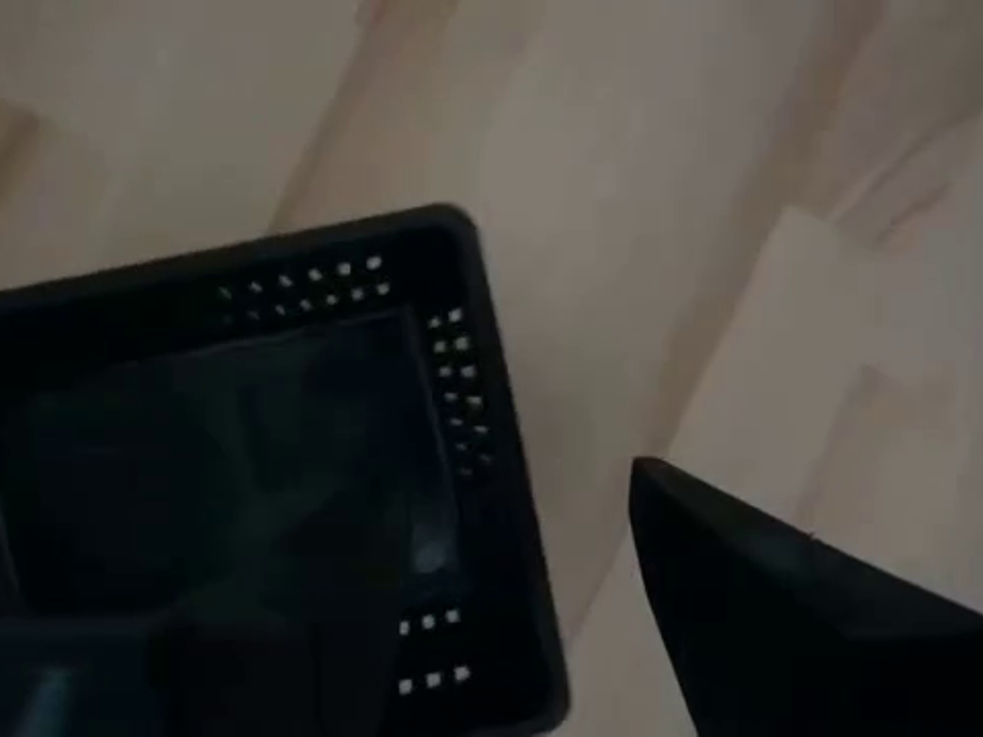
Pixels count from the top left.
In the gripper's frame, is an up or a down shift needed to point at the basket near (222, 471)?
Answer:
down
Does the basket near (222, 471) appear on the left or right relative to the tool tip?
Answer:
left
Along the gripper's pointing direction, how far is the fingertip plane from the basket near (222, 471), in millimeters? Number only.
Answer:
72
